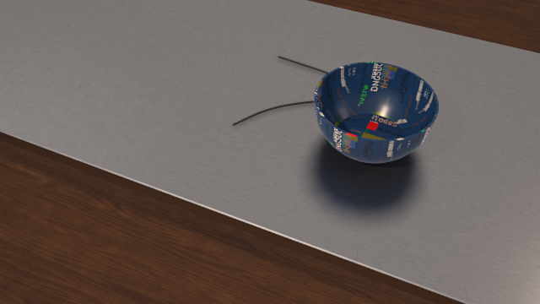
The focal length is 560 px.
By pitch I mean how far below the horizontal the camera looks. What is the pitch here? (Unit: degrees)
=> 45
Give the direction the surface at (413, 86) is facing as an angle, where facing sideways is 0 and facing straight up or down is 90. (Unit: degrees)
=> 8
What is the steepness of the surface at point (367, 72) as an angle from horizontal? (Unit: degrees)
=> 84
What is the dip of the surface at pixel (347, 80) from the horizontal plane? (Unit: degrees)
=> 78
